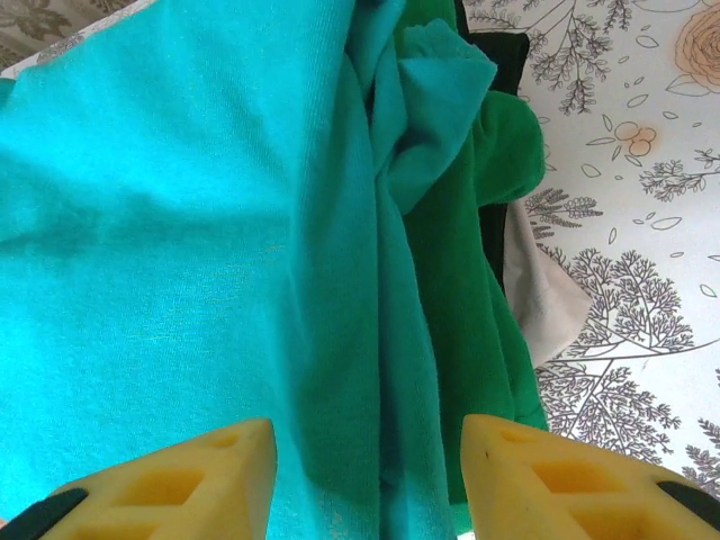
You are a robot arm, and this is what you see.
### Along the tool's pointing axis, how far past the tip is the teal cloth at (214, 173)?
4.6 centimeters

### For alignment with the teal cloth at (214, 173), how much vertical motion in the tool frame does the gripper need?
Up: 4.6 centimeters

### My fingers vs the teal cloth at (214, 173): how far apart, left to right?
Left: 4.0 centimeters

